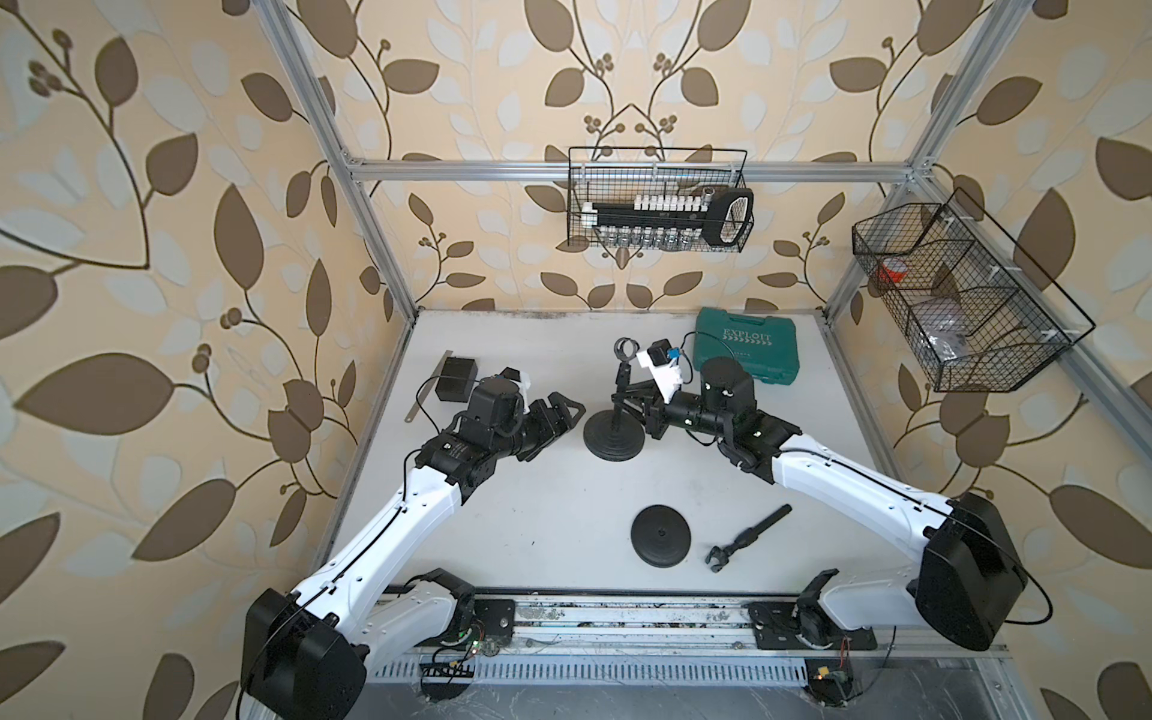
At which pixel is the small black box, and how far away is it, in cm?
(456, 371), 106.1 cm
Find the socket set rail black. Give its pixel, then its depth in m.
(648, 221), 0.860 m
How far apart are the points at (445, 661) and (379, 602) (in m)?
0.384
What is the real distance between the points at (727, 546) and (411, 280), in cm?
99.5
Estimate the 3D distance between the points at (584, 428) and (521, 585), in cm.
30.2
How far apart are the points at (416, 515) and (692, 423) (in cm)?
39.3
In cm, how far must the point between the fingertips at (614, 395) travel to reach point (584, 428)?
9.9
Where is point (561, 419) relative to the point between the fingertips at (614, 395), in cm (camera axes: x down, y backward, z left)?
3.3, 6.0, 8.6
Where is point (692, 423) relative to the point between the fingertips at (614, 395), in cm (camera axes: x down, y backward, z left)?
3.6, 8.6, -11.3
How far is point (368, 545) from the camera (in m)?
0.452
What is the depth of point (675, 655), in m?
0.727
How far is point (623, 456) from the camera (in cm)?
75.6
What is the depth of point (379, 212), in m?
1.031
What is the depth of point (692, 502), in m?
0.897
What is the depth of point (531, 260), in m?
1.130
